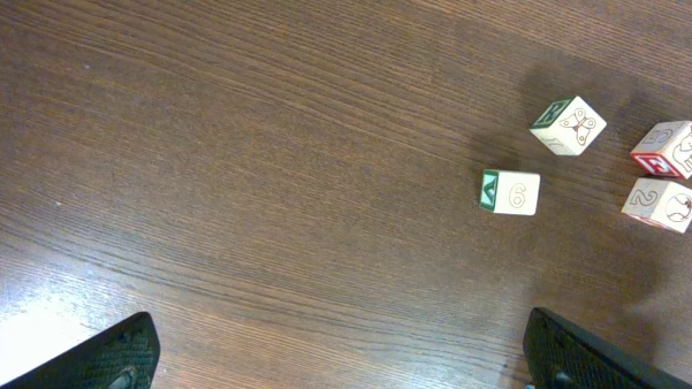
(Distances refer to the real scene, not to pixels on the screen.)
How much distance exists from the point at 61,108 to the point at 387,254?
27.6cm

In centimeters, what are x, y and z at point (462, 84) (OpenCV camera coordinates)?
(9.0, -8.5, 29.0)

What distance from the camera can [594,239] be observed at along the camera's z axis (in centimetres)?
30.6

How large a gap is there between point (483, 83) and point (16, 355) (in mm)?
436

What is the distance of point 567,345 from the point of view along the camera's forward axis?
78mm

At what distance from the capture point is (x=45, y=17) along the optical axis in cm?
27.5

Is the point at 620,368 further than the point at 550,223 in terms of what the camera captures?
No

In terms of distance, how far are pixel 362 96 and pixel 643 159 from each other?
0.22m

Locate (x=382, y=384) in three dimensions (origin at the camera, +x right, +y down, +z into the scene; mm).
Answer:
(31, 162, 314)

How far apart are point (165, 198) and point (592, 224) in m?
0.34

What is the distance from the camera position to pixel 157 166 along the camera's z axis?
11.37 inches

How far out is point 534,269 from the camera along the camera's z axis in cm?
30.7

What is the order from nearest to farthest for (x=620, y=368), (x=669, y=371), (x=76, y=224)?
(x=620, y=368), (x=76, y=224), (x=669, y=371)

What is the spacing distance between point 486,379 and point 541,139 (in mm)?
205

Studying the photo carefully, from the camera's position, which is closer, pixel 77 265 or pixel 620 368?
pixel 620 368

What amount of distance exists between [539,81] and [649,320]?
22.5cm

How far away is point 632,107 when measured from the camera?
296mm

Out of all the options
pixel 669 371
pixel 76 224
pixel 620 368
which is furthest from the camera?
pixel 669 371

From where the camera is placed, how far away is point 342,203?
0.973ft

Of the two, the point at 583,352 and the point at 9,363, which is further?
the point at 9,363

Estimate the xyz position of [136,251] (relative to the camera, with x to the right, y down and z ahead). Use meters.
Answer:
(-0.167, 0.046, 0.295)

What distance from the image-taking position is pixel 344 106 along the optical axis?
0.947 ft

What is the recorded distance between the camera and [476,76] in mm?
290
